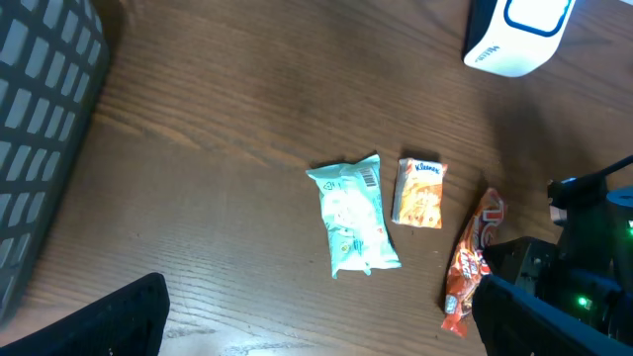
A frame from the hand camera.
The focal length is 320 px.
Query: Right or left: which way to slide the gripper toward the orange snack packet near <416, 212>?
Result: right
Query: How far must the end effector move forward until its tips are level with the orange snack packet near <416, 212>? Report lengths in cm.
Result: 22.6 cm
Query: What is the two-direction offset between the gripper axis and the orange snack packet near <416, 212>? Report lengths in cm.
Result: 10.6 cm to the right; 11.3 cm down
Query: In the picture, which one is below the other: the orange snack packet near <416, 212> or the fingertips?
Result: the fingertips
